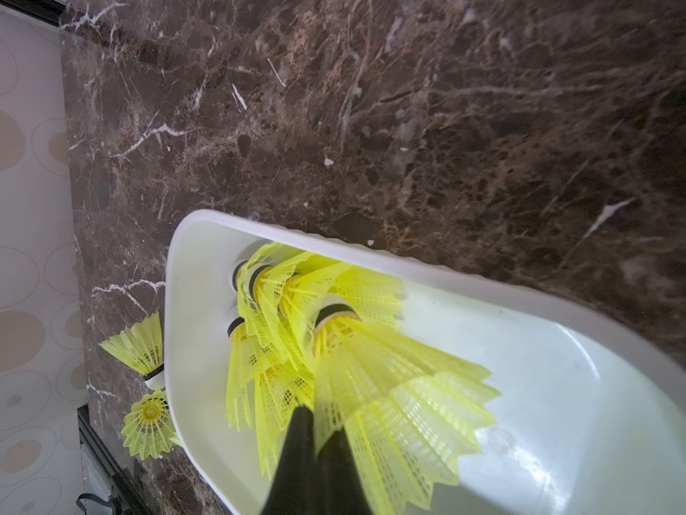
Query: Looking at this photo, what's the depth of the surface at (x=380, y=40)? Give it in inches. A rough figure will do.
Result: 6 inches.
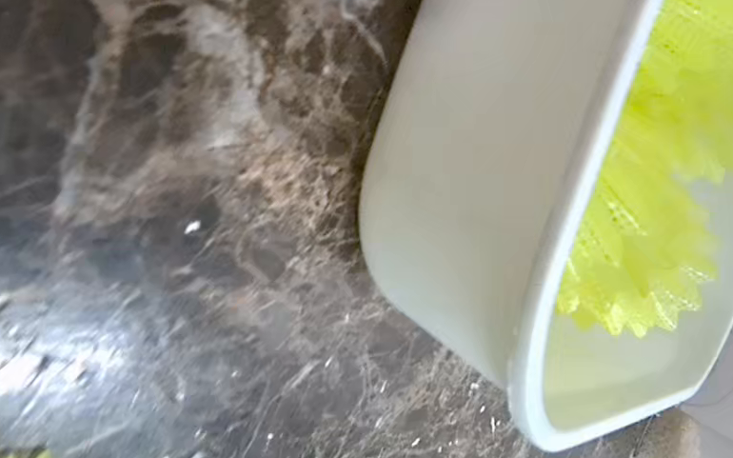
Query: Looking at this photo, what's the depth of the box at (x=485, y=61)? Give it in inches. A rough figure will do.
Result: 6 inches.
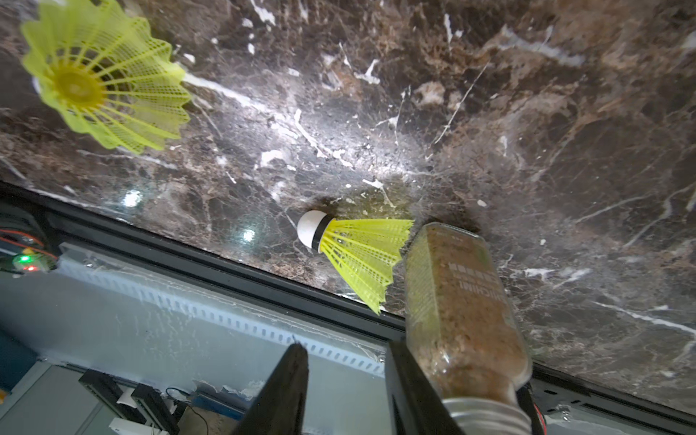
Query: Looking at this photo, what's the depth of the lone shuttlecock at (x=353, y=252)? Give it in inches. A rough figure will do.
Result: 6 inches.
